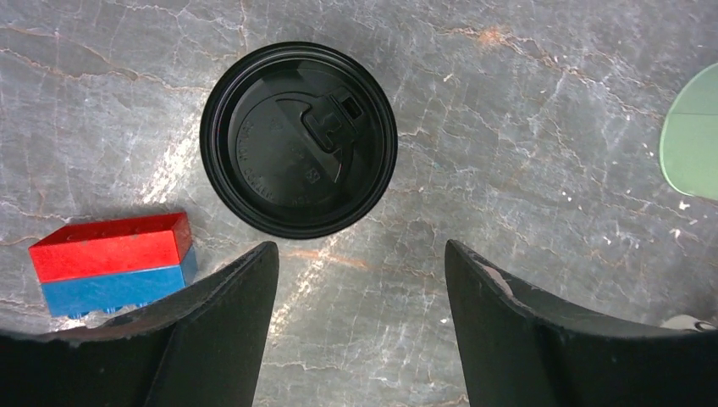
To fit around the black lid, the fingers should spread 0.093 m.
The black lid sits 0.184 m from the camera.
